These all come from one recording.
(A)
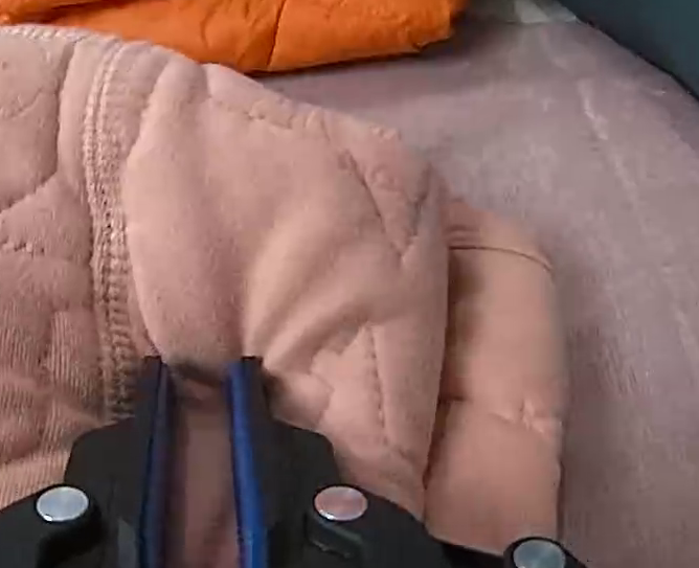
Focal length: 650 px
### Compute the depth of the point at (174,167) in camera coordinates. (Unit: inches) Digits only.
4.7

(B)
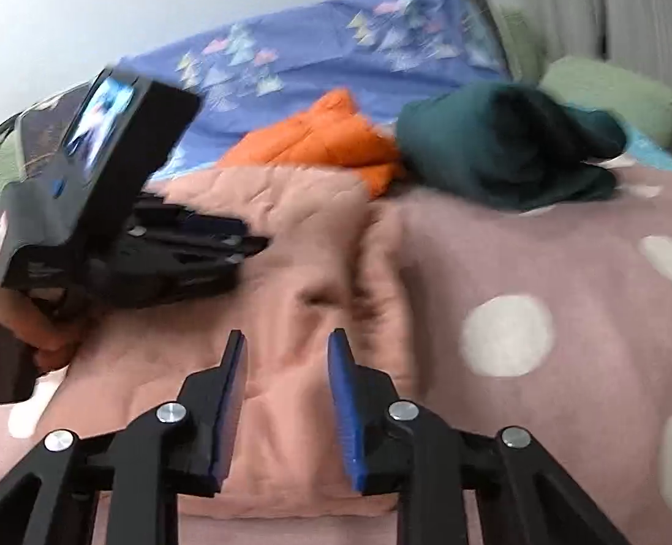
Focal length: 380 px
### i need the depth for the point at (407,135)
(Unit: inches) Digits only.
20.2

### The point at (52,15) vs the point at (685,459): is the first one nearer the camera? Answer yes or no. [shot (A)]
no

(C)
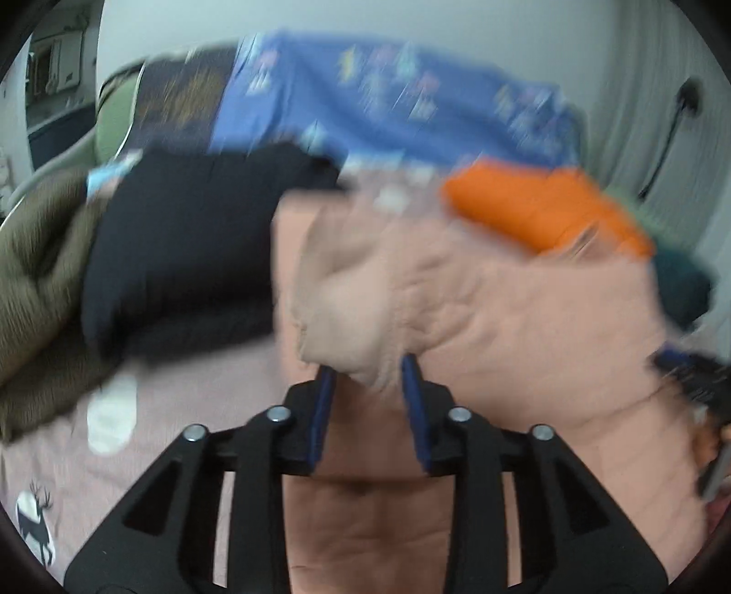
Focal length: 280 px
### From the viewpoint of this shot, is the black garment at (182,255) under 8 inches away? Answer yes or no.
yes

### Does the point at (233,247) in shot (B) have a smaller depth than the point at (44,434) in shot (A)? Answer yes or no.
no

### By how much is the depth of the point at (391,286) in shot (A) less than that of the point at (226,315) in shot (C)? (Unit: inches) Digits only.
1.9

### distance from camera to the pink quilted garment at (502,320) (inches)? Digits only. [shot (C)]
6.6

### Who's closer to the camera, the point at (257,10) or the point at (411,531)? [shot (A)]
point at (411,531)

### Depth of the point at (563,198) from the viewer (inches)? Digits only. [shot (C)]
13.1

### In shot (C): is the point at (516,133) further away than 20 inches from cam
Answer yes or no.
yes

